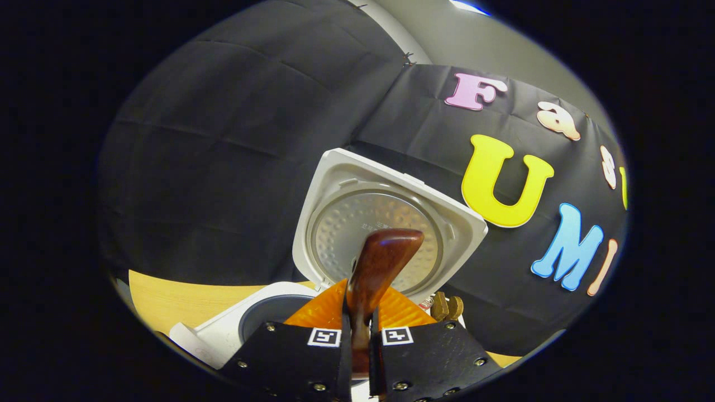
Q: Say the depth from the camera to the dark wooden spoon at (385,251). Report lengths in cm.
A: 7.6 cm
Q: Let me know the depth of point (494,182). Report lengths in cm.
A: 45.6 cm
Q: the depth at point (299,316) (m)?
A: 0.080 m
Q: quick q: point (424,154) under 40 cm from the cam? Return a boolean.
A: false
